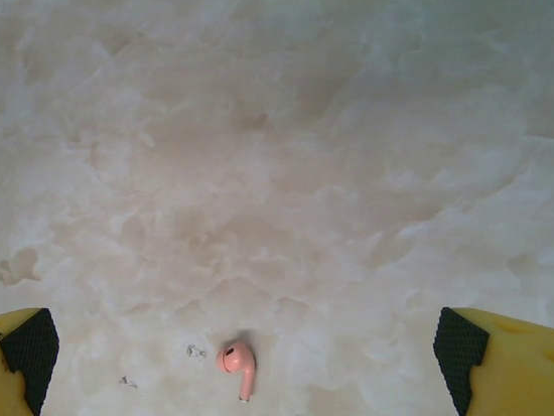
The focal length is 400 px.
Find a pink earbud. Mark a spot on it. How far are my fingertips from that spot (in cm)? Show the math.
Where the fingertips would meet: pixel (247, 328), depth ≈ 9.3 cm
Pink earbud: pixel (238, 364), depth ≈ 22.7 cm
Ahead = object depth − fingertip depth = 22.7 − 9.3 = 13.4 cm
Right of the fingertips ≈ -0.5 cm
Down from the fingertips ≈ 7.1 cm
Distance = √(ahead² + right² + down²) = √(13.4² + (-0.5)² + 7.1²) = 15.2 cm
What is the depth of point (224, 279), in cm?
25.2
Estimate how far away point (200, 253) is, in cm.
26.1
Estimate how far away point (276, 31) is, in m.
0.275
